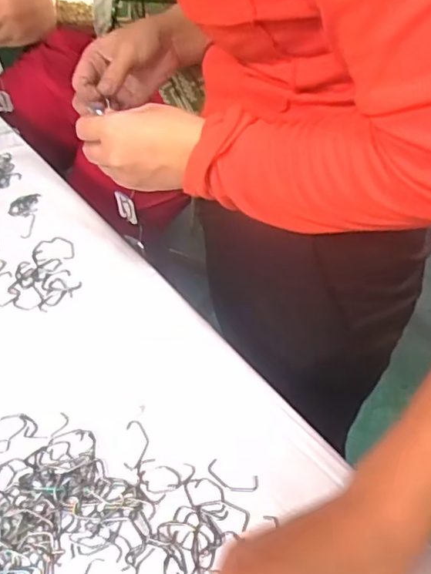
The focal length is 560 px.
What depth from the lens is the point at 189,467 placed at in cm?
42.8

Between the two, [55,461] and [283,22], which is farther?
[55,461]

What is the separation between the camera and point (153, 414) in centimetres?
46.2

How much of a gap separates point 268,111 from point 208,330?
19.9 centimetres

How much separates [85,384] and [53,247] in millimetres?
192

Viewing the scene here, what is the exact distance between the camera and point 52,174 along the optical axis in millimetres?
716

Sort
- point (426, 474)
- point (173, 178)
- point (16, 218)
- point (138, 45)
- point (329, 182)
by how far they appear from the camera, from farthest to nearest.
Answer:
1. point (16, 218)
2. point (138, 45)
3. point (173, 178)
4. point (329, 182)
5. point (426, 474)

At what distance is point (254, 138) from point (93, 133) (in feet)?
0.451

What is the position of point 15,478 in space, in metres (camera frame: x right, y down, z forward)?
(-0.157, 0.151, 0.421)

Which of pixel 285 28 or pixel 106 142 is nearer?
pixel 285 28

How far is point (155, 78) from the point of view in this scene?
576 mm

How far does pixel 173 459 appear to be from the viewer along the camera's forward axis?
1.420 ft

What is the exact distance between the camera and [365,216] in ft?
1.246

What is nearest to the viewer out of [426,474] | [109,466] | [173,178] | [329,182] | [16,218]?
[426,474]

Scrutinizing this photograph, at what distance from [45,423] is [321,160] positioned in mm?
300

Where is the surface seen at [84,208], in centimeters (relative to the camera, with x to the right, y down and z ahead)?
(-15.4, -9.1, 65.9)

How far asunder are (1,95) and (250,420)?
63.1 cm

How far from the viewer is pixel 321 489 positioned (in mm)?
405

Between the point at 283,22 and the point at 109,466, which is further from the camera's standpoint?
the point at 109,466

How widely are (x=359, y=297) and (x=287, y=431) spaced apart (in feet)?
0.537

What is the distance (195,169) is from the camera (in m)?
0.447

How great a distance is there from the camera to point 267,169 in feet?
1.342

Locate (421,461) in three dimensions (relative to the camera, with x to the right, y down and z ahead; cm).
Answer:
(9.1, 7.8, 25.0)
